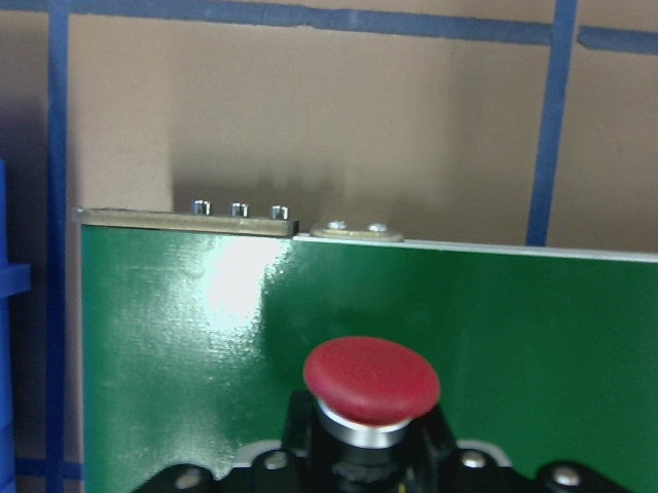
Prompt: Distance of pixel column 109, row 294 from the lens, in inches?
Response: It's about 6.8 inches away.

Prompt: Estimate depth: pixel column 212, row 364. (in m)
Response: 0.175 metres or so.

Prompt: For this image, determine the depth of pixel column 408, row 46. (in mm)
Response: 226 millimetres.

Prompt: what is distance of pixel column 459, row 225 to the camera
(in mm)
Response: Roughly 235 millimetres from the viewpoint.

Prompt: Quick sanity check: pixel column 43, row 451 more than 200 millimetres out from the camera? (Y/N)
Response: Y

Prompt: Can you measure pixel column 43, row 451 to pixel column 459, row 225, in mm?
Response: Just about 250 millimetres.

